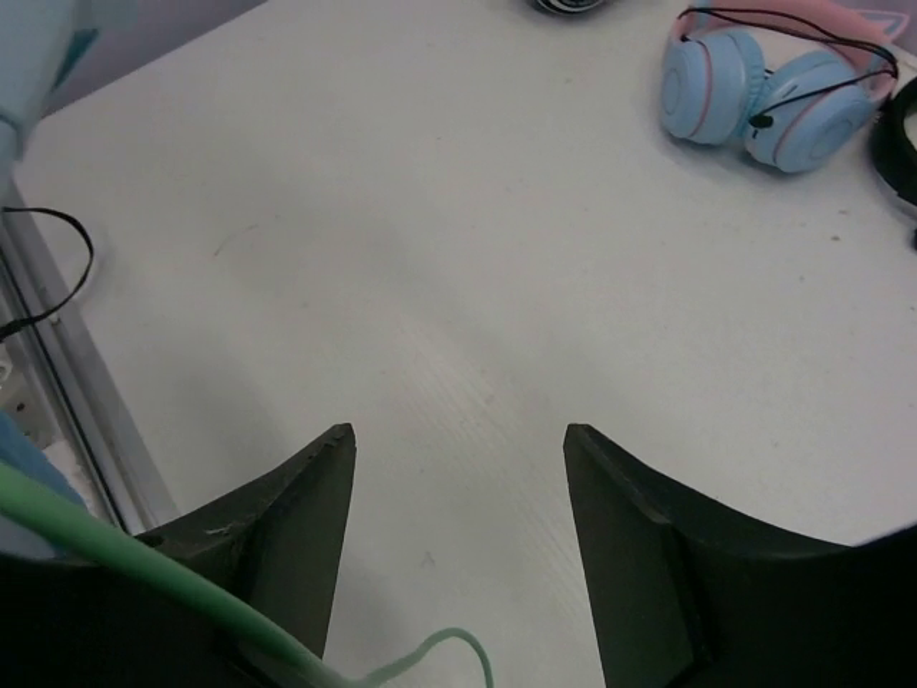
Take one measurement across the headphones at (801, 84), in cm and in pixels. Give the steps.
True span ≈ 16.3 cm
Endpoints: (665, 56), (885, 102)
Apparent span = √((885 − 665)² + (102 − 56)²) = 225 px
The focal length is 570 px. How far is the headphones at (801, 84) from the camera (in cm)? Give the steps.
Distance = focal length × true span / apparent span = 570 × 16.3 / 225 = 41.3 cm
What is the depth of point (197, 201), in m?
0.48
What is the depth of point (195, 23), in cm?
59.1
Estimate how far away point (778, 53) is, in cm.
48.0
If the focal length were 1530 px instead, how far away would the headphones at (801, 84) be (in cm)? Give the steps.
Distance = focal length × true span / apparent span = 1530 × 16.3 / 225 = 110.8 cm
